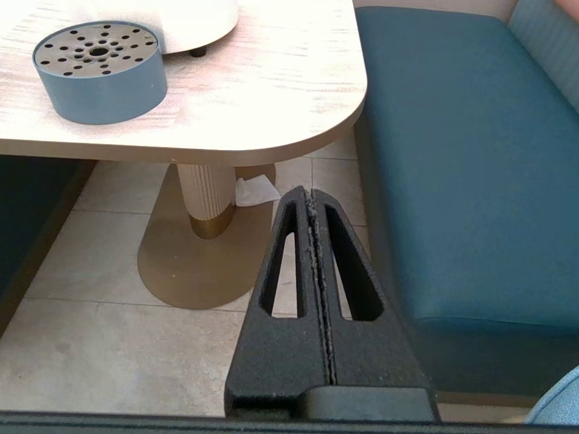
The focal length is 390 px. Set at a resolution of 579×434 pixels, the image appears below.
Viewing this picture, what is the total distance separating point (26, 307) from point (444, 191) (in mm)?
1085

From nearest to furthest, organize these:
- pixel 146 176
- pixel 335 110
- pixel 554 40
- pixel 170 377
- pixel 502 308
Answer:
pixel 335 110, pixel 502 308, pixel 170 377, pixel 554 40, pixel 146 176

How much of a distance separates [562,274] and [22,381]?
45.88 inches

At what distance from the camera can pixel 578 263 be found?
66.1 centimetres

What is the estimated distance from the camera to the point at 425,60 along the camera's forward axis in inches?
43.30

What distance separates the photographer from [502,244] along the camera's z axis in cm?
67.4

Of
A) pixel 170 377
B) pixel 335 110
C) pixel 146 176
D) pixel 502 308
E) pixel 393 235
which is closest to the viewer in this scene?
pixel 335 110

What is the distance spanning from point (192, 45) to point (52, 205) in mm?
905

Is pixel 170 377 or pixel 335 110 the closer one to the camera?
pixel 335 110

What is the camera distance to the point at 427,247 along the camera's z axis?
66.4cm

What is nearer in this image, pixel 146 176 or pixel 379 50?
pixel 379 50

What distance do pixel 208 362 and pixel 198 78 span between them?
0.754 m

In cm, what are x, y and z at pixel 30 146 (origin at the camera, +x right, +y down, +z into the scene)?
(-24.5, -6.6, 35.0)

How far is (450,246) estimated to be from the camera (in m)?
0.665

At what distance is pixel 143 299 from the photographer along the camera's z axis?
1049 millimetres

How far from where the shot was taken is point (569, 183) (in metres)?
0.785

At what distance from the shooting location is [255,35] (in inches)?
19.94

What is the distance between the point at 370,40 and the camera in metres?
1.177

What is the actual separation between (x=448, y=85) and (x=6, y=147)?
0.990 m

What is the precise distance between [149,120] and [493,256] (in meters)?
0.578

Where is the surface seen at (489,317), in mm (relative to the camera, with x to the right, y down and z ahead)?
(307, 156, 603)

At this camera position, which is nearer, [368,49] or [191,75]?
[191,75]

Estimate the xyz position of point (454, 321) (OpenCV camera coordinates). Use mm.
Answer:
(255, 162, 606)
